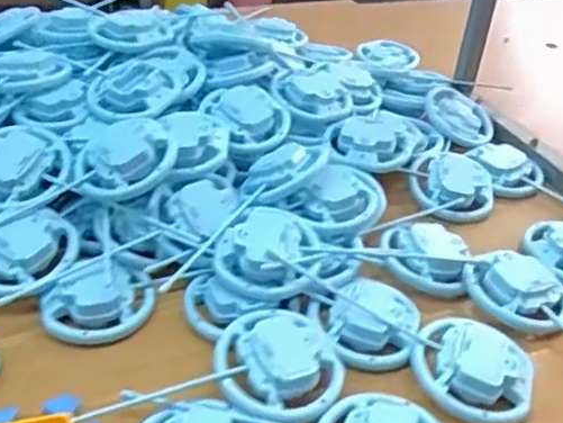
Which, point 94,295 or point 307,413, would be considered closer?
point 307,413

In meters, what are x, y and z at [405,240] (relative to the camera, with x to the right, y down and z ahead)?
(0.129, 0.029, 0.678)

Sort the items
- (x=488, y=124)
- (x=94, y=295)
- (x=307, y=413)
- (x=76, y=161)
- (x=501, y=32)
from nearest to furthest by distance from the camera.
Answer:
(x=307, y=413), (x=94, y=295), (x=76, y=161), (x=488, y=124), (x=501, y=32)

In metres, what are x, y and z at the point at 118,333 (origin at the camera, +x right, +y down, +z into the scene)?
(-0.145, 0.108, 0.578)

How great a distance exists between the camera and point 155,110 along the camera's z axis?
71.3cm

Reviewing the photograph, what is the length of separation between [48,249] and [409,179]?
41.8 cm

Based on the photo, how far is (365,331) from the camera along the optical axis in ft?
1.90

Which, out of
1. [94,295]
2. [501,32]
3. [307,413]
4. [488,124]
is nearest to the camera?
[307,413]

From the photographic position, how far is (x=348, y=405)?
515 millimetres

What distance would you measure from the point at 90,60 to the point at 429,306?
51.5cm

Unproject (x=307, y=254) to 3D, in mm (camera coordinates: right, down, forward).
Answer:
(24, 40, 606)

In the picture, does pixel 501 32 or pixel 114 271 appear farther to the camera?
pixel 501 32

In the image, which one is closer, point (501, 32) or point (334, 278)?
point (334, 278)

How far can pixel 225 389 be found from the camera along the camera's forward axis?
1.664 ft

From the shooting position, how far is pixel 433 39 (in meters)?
1.48

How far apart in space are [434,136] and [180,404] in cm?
52.9

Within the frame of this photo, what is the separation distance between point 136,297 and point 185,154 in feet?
0.50

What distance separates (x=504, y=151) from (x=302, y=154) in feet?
1.06

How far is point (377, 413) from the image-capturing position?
496 mm

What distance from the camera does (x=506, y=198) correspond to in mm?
803

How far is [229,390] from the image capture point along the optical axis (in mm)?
507

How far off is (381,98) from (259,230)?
0.36 m

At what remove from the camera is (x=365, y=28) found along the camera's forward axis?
1434 mm
